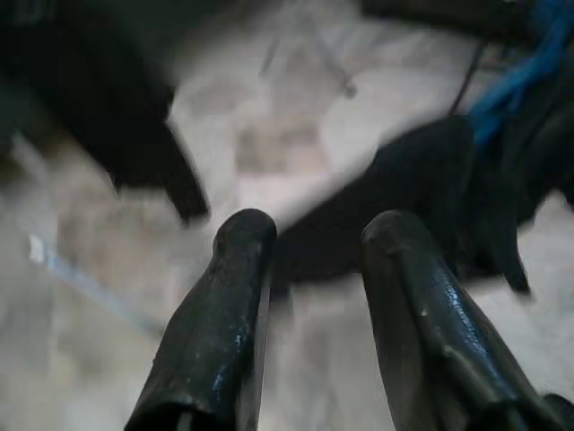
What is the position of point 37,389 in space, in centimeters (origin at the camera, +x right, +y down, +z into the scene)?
(-60.5, 41.7, 85.8)

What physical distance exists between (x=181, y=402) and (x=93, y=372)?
97.5 cm

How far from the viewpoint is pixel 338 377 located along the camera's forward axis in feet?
2.697

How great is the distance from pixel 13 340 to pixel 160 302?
40.8 centimetres

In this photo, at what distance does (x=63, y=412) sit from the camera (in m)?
0.825

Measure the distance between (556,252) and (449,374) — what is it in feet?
3.401

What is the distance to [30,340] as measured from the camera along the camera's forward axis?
0.930m

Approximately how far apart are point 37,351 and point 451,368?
1.123 metres

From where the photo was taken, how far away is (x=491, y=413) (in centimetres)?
6.3

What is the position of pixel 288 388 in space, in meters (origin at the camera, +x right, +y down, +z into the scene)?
(0.002, 0.397, 0.825)

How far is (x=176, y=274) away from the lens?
38.41 inches

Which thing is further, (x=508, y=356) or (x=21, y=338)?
(x=21, y=338)

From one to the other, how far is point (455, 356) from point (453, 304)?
0.036 feet

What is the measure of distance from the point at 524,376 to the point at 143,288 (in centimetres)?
101.0

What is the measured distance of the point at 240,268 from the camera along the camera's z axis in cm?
7.0

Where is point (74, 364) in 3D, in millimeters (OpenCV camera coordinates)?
(-525, 364, 876)

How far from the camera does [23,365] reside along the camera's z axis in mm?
894

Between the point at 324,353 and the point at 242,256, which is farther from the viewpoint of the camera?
the point at 324,353

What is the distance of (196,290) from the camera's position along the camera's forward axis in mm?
70

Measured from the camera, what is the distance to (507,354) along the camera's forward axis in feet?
0.233
